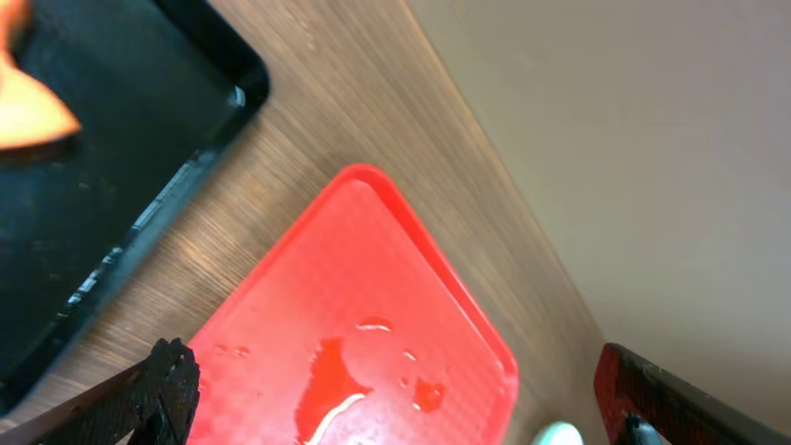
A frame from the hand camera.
tool tip to the black tray at (150, 67), in tool frame
A rough figure will do.

171 mm to the left, then 48 mm up, then 226 mm forward

